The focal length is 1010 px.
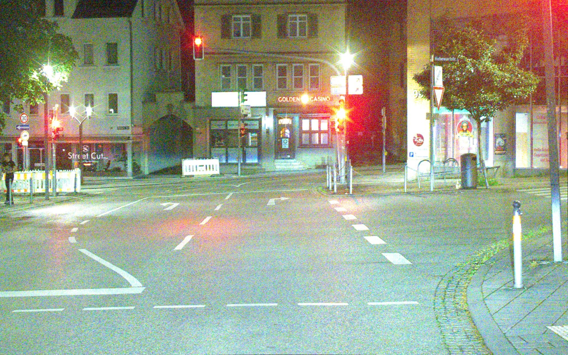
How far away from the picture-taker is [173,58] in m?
68.4

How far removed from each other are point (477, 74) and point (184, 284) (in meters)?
22.0

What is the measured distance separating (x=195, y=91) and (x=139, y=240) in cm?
5464

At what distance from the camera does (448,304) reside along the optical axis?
33.4 ft

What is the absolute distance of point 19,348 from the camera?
808 cm

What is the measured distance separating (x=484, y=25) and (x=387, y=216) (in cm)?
1234

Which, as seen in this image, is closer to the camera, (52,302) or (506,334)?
(506,334)

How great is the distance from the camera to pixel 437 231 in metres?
18.5

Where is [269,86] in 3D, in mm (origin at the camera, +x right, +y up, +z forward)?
(-796, 5441, 63532)

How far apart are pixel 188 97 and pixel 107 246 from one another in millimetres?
46890

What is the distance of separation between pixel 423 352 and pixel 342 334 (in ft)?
3.07

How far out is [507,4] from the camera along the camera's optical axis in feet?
131

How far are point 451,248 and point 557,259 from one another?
7.94 feet

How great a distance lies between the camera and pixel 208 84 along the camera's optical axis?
63491 millimetres

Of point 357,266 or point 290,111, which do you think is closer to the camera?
point 357,266

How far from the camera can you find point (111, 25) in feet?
204

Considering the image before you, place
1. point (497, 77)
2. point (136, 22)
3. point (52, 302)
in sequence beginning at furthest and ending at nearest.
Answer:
point (136, 22)
point (497, 77)
point (52, 302)

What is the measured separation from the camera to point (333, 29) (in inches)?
2470

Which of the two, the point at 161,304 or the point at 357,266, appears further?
the point at 357,266

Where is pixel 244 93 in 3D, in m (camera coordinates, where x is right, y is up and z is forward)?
(-2.36, 5.00, 63.16)

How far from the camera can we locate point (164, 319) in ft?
31.2

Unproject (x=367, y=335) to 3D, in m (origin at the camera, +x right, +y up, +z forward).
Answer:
(0.72, -1.36, 8.59)

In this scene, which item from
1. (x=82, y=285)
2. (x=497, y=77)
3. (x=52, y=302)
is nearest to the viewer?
(x=52, y=302)
